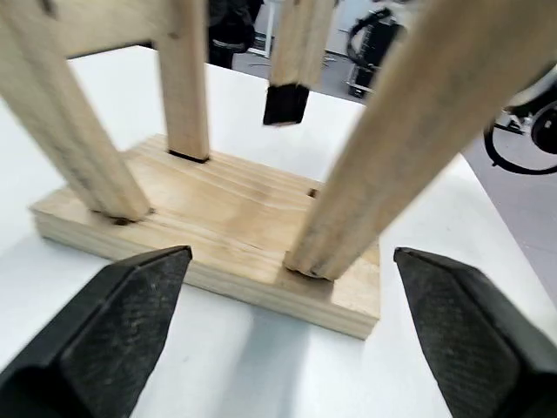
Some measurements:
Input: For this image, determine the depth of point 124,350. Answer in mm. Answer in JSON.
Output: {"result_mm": 61}
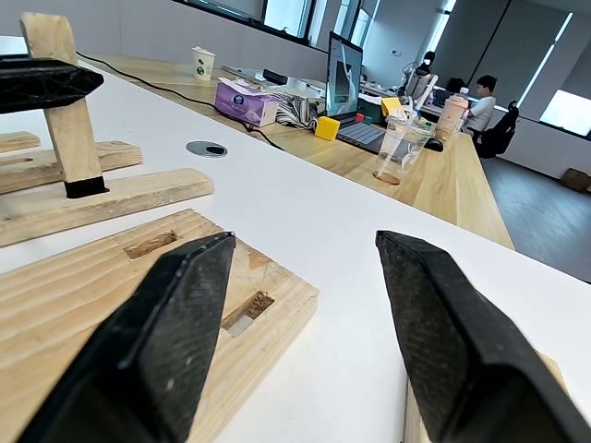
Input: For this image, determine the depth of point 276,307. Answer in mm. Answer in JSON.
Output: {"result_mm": 173}
